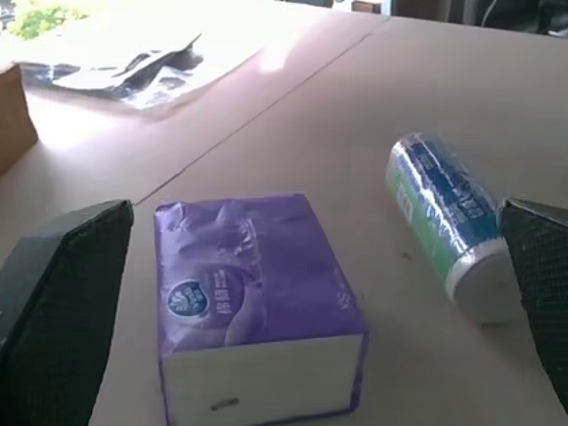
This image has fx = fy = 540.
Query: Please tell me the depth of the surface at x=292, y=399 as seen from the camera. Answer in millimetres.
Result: 225 mm
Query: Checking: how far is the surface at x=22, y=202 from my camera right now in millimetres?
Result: 407 mm
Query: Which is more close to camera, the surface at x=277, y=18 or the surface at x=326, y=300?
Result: The surface at x=326, y=300
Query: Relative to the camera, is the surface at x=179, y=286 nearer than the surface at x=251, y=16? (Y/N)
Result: Y
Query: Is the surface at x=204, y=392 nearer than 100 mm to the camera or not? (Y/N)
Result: N
